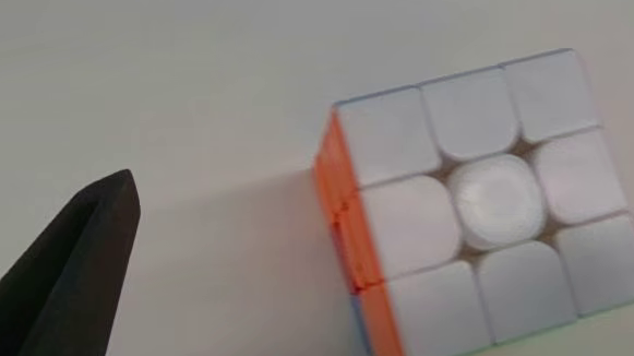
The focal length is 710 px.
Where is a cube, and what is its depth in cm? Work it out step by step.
Pixel: (467, 182)
Endpoints: (434, 79), (517, 337)
Apparent span = √((517 − 434)² + (337 − 79)²) = 271 px
Real span ≈ 5.5 cm
Distance from the camera = focal length × real span / apparent span = 710 × 5.5 / 271 = 14.4 cm
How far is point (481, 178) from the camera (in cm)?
14.3
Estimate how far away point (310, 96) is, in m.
0.201
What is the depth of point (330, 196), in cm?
17.6
